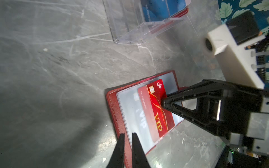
horizontal and vertical TCP correction for the blue credit card at x=160, y=8 (cm): right by 5, up by 12
the red card holder at x=111, y=101 in-plane gripper correction (cm): left by 2, up by 1
the red credit card at x=155, y=110 distance from fingertips (cm): 9
the blue credit card at x=160, y=8 depth along approach from the jaw tips (cm): 11
